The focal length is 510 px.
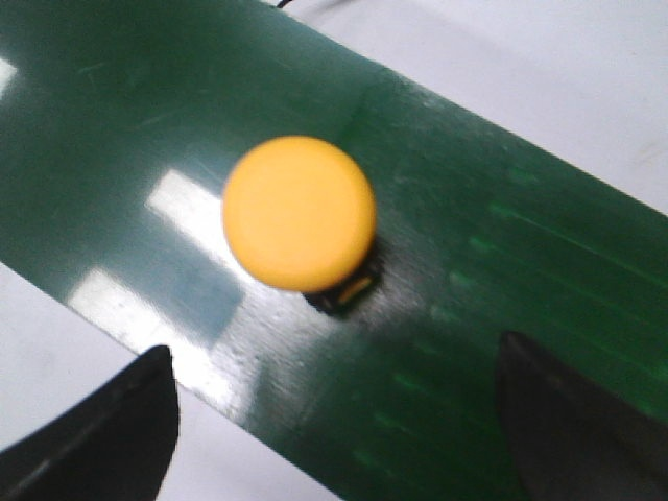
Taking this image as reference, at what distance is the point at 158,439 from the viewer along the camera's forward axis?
10.3cm

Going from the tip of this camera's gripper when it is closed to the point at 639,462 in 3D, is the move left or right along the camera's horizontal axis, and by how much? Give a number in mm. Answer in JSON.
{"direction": "right", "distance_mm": 37}

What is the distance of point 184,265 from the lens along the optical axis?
200mm

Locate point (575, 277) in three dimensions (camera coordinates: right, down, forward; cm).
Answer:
(8.9, 1.4, 18.9)

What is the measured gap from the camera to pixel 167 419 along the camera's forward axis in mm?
108

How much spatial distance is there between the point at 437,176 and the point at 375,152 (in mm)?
26

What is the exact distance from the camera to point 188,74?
214mm

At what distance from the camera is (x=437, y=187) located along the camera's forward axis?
7.79 inches

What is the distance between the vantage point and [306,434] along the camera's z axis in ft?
0.610

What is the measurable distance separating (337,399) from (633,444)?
126 mm

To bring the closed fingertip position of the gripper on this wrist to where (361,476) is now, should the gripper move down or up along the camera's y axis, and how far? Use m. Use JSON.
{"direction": "down", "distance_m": 0.052}

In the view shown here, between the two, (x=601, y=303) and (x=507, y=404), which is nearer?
(x=507, y=404)

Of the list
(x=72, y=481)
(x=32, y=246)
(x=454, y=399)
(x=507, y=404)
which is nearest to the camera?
(x=72, y=481)

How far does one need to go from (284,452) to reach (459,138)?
134mm

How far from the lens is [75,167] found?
211 mm

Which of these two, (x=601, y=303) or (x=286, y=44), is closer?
(x=601, y=303)

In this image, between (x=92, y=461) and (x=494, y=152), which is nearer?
(x=92, y=461)

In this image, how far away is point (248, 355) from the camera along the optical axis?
7.57 inches

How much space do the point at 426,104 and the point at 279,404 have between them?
0.418ft

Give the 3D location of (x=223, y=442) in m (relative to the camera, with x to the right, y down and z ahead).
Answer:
(-0.053, 0.100, 0.254)

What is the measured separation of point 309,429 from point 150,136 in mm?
131

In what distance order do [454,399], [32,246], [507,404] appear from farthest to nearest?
[32,246] > [454,399] > [507,404]

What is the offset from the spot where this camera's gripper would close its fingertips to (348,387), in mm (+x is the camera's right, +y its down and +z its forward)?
(3, 23, 71)

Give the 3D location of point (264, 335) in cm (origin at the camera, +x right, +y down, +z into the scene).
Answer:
(-2.5, 3.6, 19.3)

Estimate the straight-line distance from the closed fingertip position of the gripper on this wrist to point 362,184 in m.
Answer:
0.049

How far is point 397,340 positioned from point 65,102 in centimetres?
16.7

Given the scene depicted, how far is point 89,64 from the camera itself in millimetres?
218
